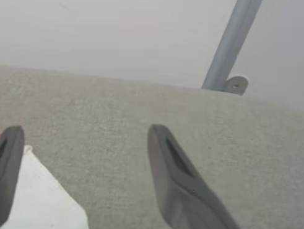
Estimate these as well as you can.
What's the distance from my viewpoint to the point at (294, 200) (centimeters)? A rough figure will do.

30 centimeters

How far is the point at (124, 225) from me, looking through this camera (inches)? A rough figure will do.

9 inches

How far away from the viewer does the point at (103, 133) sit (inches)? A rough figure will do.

11 inches

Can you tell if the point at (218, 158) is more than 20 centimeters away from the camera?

yes

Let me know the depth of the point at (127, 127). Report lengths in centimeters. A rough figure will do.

31 centimeters

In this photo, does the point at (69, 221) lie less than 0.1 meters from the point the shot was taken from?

no

